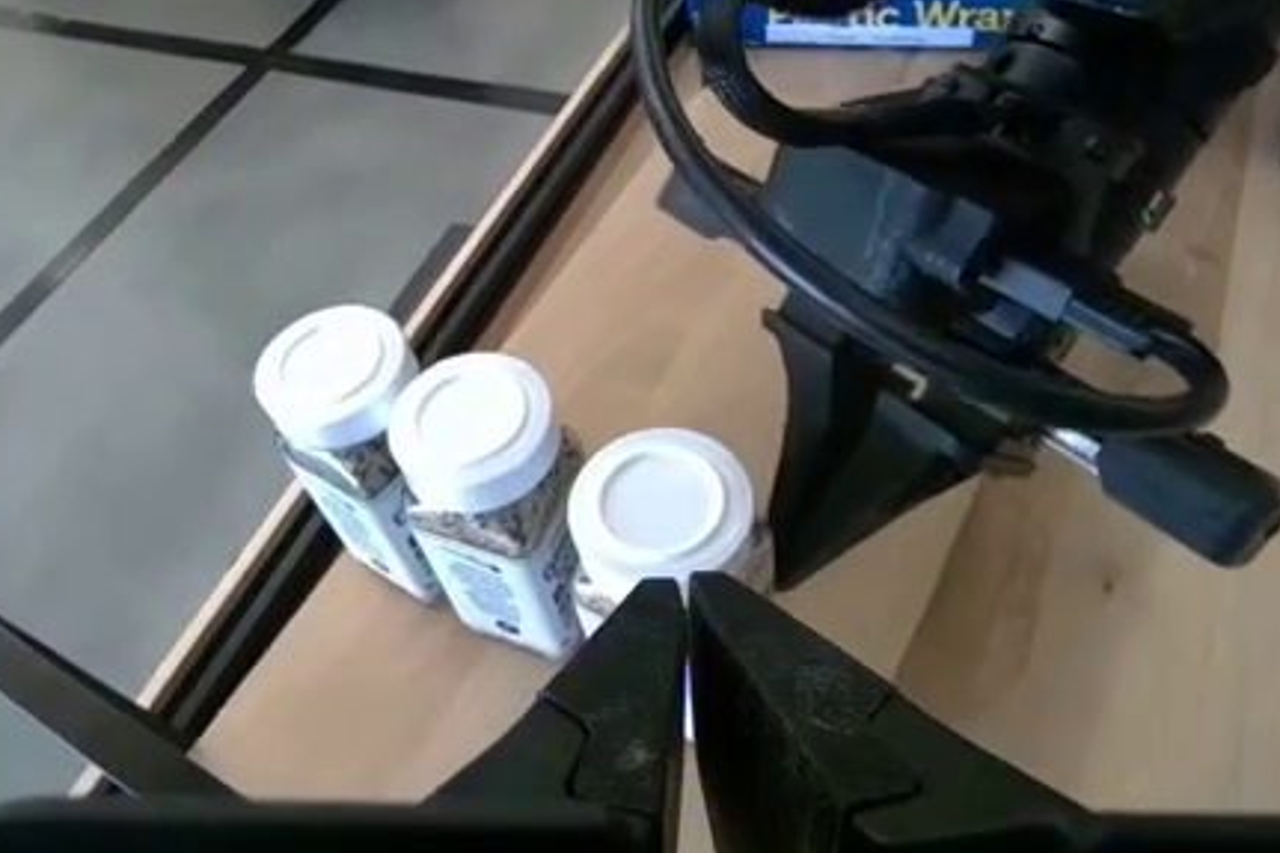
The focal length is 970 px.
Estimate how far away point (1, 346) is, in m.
1.78
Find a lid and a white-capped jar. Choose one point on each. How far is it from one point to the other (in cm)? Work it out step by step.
Lid: pixel (470, 426), depth ≈ 25.2 cm
White-capped jar: pixel (337, 367), depth ≈ 27.1 cm
Offset in the image plane ≈ 4.4 cm
Depth offset = 27.1 − 25.2 = 1.9 cm
Total distance = √(offset in the image plane² + depth offset²) = √(4.4² + 1.9²) = 4.8 cm
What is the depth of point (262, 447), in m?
1.53
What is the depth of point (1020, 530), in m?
0.37
